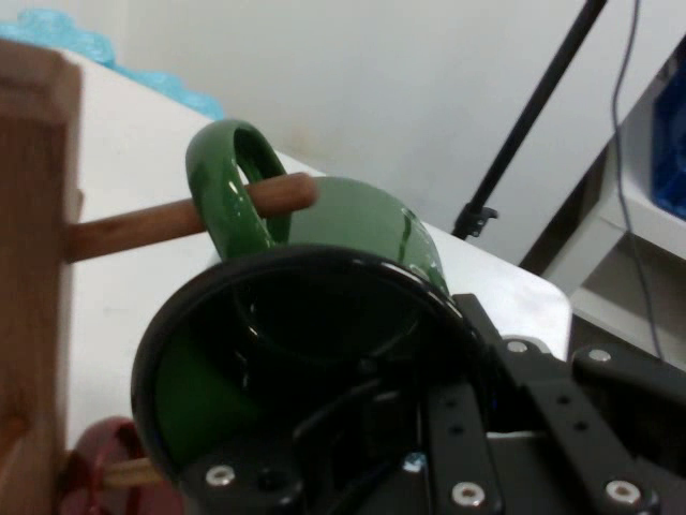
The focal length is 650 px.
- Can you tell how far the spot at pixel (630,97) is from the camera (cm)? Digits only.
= 90.1
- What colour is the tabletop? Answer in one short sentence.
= The tabletop is white.
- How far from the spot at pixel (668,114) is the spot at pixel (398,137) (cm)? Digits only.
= 50.0
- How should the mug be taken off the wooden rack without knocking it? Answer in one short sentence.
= Hold it firmly and slide its handle gently along the peg until it clears the end.
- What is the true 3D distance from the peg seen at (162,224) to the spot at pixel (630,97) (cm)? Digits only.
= 89.1
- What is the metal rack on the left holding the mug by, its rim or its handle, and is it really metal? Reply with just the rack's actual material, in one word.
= Wood
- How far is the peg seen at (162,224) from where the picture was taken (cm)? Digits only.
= 15.5
